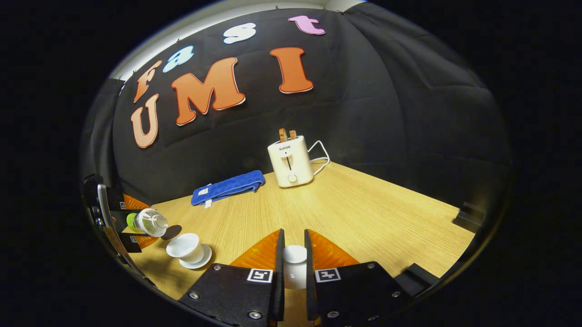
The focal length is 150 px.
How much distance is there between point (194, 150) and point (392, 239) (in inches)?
31.41

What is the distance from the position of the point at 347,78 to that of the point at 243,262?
84.1 cm

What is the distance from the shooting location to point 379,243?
148 mm

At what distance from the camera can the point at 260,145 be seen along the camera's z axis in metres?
0.664

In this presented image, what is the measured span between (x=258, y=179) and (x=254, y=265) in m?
0.529

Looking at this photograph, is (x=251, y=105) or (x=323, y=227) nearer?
(x=323, y=227)

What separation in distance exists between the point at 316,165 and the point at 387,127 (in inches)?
16.34

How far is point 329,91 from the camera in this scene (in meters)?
0.614

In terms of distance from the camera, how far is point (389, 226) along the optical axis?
171 mm

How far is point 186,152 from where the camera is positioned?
0.586 metres

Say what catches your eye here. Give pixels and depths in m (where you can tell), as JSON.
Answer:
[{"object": "white lid", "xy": [294, 265], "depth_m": 0.091}, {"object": "cup", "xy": [185, 248], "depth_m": 0.157}, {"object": "toaster", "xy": [290, 161], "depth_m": 0.446}, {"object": "dark round coaster", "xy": [172, 232]}, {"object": "blue cloth", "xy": [227, 187], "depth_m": 0.579}, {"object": "bottle", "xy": [148, 222]}]

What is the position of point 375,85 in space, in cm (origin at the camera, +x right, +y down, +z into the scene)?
(40.9, -46.2, 50.9)

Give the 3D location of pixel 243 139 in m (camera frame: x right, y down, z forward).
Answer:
(-0.226, -0.151, 0.636)

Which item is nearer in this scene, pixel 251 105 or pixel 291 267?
pixel 291 267

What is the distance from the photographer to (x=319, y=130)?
2.270ft

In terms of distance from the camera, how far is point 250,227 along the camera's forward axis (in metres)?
0.287

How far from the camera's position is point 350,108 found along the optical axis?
62.8 cm

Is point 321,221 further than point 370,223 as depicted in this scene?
Yes
